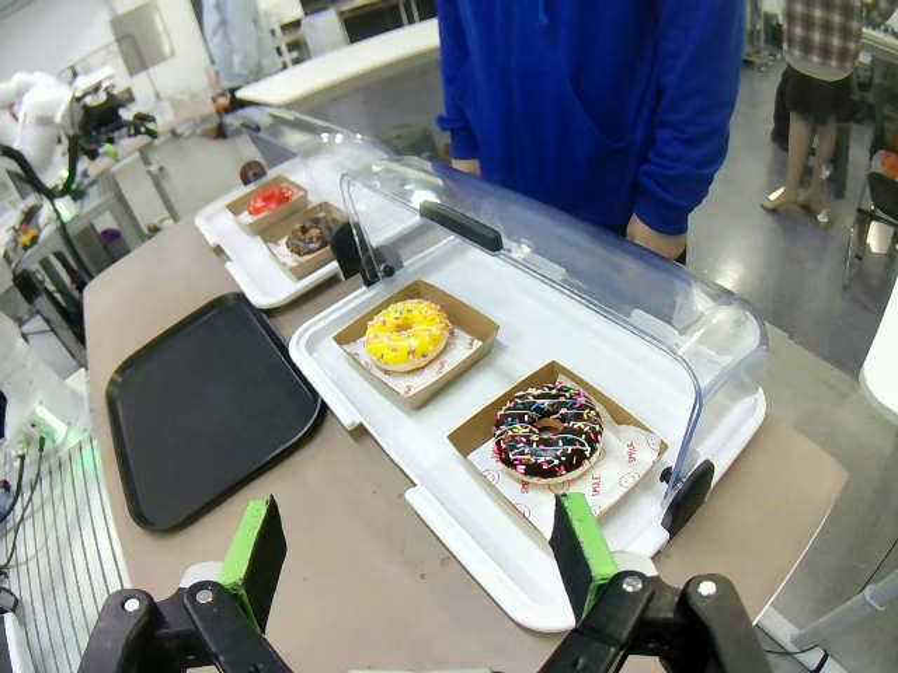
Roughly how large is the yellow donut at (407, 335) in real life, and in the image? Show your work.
Real span ≈ 9.1 cm
Edge pixels: (372, 358), (442, 311)
Span in pixels = √((442 − 372)² + (358 − 311)²) = 84 px
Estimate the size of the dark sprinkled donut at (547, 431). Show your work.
Real span ≈ 9.3 cm
Edge pixels: (494, 432), (602, 432)
Span in pixels = 602 − 494 = 108 px
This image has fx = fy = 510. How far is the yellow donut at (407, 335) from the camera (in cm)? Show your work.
Distance = focal length × real span ÷ span in pixels = 510 × 9.1 ÷ 84 = 55.2 cm
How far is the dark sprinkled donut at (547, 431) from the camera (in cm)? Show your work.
Distance = focal length × real span ÷ span in pixels = 510 × 9.3 ÷ 108 = 43.9 cm
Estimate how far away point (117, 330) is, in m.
0.75
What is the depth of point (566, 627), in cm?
32.9
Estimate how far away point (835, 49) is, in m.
1.25
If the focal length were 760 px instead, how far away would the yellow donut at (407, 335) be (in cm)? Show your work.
Distance = focal length × real span ÷ span in pixels = 760 × 9.1 ÷ 84 = 82.3 cm
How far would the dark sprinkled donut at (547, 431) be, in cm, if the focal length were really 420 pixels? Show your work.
Distance = focal length × real span ÷ span in pixels = 420 × 9.3 ÷ 108 = 36.2 cm
